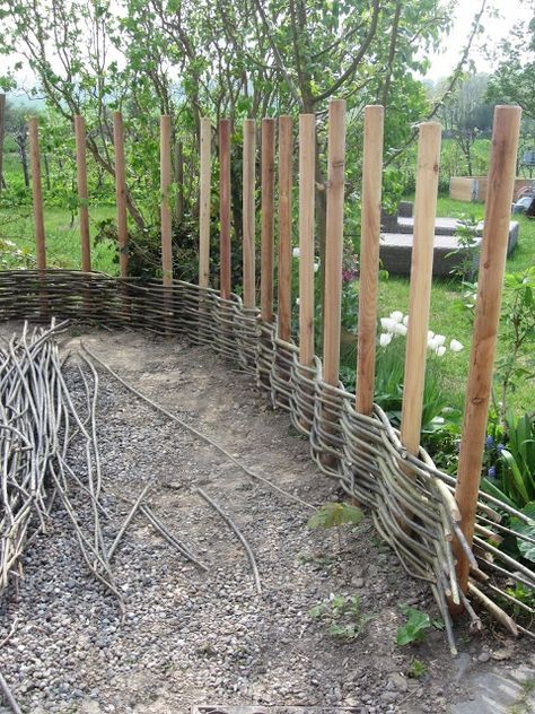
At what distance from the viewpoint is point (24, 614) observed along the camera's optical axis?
242cm

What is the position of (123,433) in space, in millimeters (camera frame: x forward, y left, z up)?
(3680, 623, -330)

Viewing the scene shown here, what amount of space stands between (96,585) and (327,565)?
2.32ft

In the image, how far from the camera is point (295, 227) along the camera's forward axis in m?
4.95

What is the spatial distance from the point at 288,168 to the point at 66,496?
158 cm

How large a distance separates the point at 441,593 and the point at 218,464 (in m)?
1.32

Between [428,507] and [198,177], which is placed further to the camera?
[198,177]

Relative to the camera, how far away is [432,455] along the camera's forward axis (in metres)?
3.17

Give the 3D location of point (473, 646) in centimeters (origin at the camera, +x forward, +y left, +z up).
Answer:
(220, -53, -75)

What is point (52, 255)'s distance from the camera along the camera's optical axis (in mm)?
7543

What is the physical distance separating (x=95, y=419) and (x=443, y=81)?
13.2 ft

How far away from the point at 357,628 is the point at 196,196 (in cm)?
362

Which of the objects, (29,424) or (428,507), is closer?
(428,507)

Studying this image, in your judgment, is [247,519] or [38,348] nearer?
[247,519]

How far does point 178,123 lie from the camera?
18.4 feet

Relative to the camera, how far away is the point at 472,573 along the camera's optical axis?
7.73 ft

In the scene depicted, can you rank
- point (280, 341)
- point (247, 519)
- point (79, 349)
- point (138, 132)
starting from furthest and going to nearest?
point (138, 132), point (79, 349), point (280, 341), point (247, 519)

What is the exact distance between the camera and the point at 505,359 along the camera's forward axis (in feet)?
11.4

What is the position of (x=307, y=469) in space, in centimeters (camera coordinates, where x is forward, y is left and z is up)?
(333, -16, -44)

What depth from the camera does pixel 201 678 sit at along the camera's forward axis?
2.17 m

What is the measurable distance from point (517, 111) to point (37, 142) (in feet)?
12.7

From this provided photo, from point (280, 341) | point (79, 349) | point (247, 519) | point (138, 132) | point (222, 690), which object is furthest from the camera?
point (138, 132)

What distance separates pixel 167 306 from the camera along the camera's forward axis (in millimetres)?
5016
